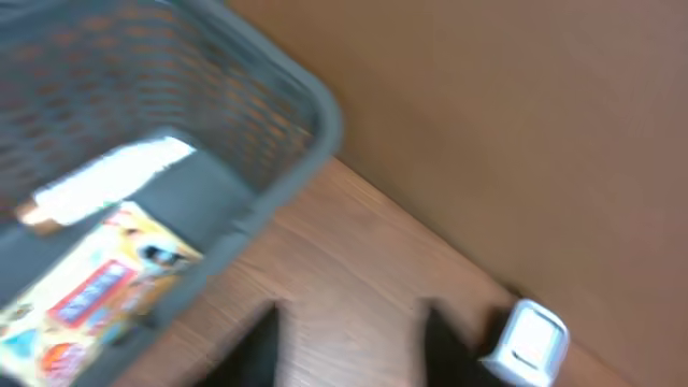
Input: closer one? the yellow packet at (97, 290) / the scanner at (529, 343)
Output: The yellow packet.
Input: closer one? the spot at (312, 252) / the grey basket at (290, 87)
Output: The grey basket at (290, 87).
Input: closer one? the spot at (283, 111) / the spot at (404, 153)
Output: The spot at (283, 111).
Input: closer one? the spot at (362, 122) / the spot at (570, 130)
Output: The spot at (570, 130).
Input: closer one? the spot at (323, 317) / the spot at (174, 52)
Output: The spot at (174, 52).
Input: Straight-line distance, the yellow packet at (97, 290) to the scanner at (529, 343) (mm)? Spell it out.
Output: Six hundred fourteen millimetres.
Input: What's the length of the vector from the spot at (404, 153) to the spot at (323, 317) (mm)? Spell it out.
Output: Two hundred ninety-four millimetres.
